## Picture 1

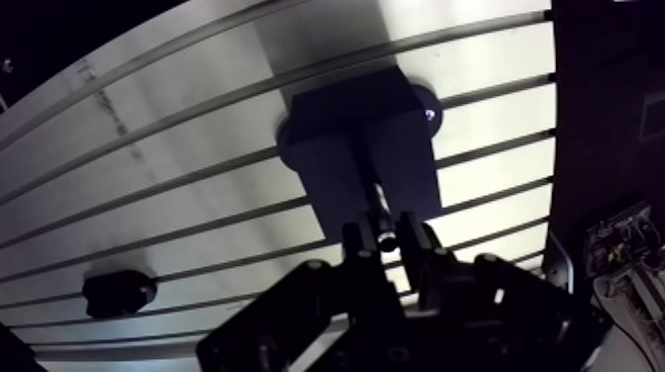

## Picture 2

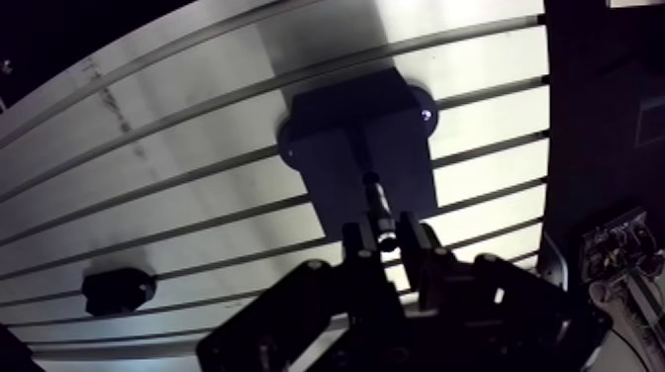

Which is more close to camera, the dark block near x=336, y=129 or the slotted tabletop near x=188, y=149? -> dark block
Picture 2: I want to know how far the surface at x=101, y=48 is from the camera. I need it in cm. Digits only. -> 23.0
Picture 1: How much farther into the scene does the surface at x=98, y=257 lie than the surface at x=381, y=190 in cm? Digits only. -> 14.5
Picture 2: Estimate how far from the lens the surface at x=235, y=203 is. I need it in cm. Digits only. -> 31.2
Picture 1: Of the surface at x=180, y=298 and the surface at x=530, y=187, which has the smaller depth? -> surface at x=530, y=187
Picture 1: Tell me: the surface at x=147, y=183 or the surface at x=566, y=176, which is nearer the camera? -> surface at x=147, y=183
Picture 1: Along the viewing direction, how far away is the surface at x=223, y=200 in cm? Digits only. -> 30.3
